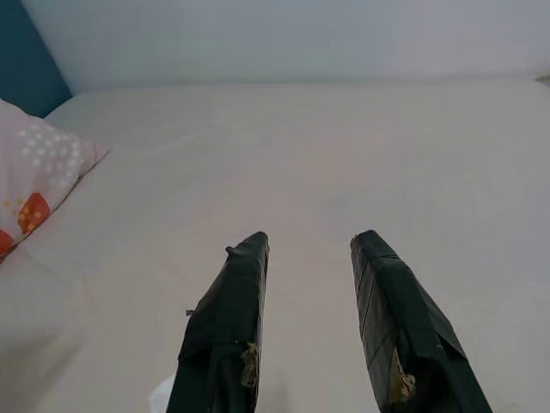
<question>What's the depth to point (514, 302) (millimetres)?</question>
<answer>About 406 mm.</answer>
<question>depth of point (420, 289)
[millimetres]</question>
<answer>About 73 mm.</answer>
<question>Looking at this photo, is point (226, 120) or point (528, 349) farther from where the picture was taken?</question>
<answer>Point (226, 120).</answer>
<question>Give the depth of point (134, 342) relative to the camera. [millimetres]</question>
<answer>About 425 mm.</answer>
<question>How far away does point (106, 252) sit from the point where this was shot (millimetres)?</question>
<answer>About 544 mm.</answer>
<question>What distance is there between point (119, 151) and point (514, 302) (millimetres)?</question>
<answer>About 758 mm.</answer>
